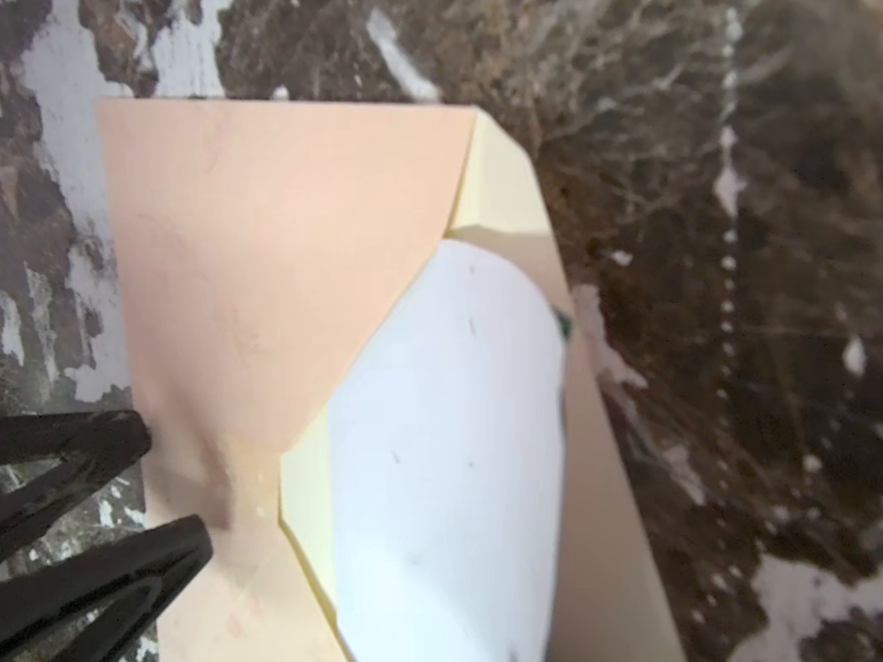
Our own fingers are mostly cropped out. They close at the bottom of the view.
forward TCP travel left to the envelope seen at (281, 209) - 5 centimetres
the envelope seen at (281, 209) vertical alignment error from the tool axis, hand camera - 6 centimetres up
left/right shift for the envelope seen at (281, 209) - 5 centimetres left
